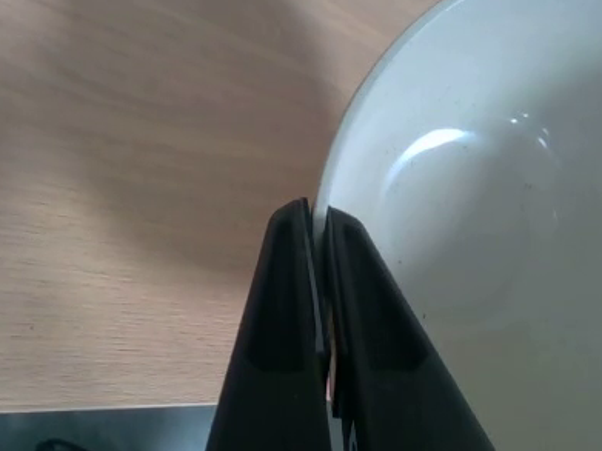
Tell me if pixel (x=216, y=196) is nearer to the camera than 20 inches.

yes

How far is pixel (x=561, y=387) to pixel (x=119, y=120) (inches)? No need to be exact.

7

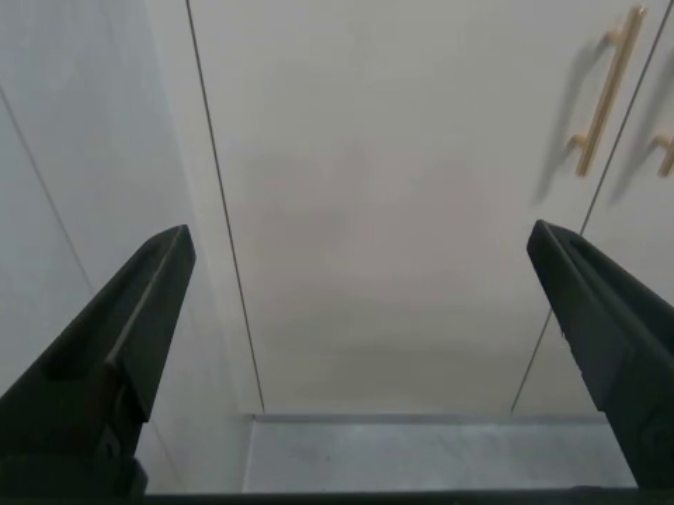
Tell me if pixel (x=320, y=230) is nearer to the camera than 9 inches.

no

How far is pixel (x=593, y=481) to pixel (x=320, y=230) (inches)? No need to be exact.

27

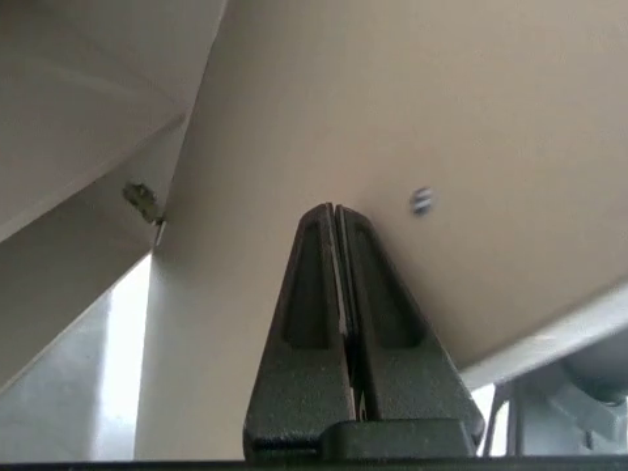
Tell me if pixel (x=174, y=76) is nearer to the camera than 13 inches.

no

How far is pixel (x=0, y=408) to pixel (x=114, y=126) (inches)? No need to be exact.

18

